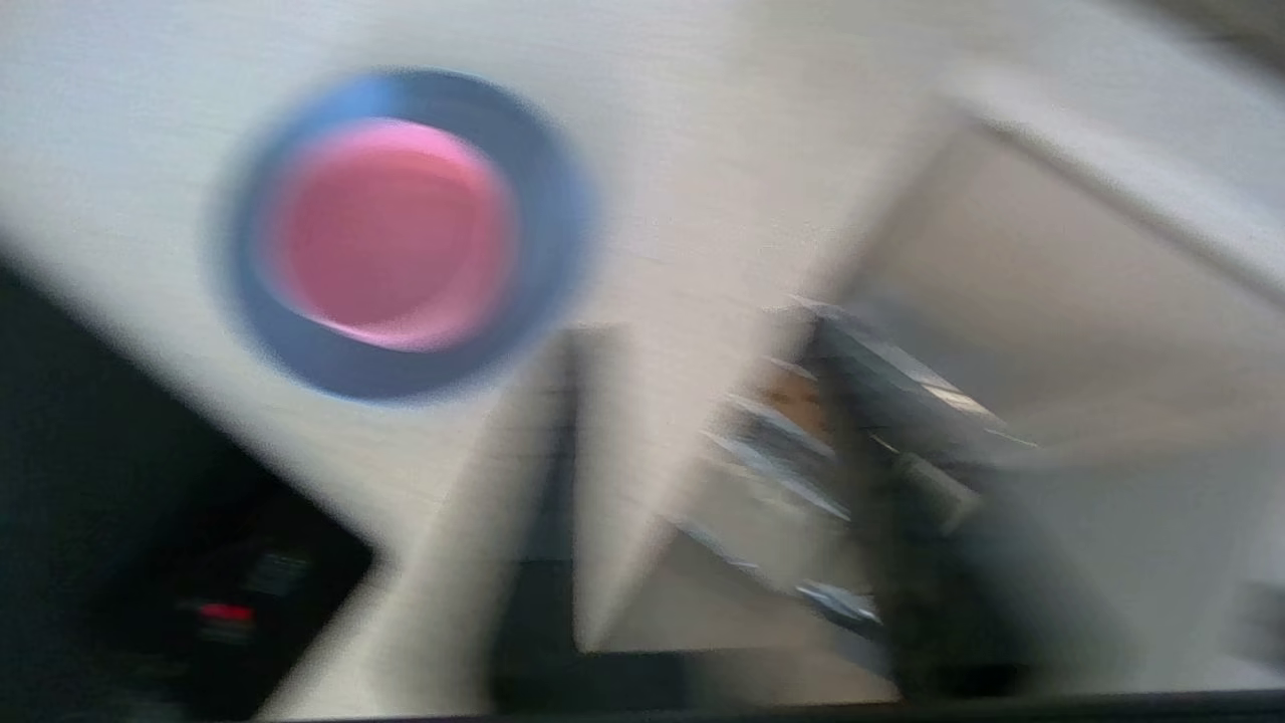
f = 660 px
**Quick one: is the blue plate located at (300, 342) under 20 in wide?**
Yes.

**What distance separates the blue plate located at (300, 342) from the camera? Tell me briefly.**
In camera coordinates, the blue plate located at (300, 342) has a depth of 14.2 in.

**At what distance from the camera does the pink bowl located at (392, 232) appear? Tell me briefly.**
The pink bowl located at (392, 232) sits 14.8 in from the camera.

